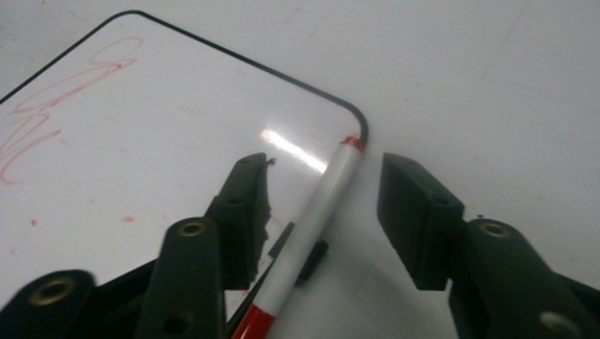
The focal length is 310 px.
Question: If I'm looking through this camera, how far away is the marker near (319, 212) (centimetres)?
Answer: 12.8cm

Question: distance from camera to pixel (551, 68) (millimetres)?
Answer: 152mm

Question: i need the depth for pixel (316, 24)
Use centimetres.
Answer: 18.9cm

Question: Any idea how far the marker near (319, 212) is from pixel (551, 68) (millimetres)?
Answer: 138mm

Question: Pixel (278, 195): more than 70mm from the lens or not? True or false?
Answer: True

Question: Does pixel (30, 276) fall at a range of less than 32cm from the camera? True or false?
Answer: True

